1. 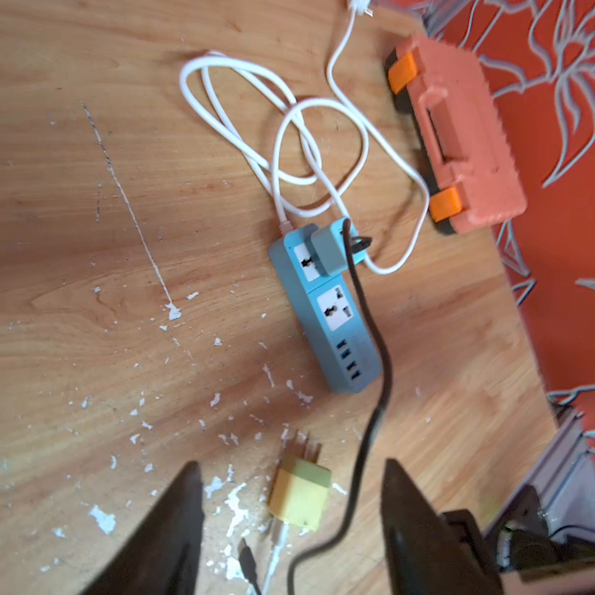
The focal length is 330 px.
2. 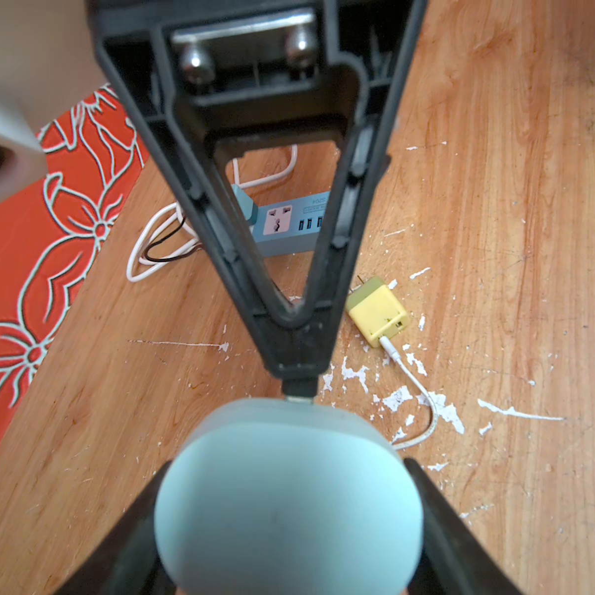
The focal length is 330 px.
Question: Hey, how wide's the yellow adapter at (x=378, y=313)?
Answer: About 4.0 cm, judging by the image.

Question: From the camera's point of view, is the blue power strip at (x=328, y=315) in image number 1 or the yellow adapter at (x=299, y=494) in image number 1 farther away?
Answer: Looks like the blue power strip.

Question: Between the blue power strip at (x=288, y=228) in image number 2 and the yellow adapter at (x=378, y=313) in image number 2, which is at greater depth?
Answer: I'd go with the blue power strip.

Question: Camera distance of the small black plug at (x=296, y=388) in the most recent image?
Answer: Close to 8.6 cm.

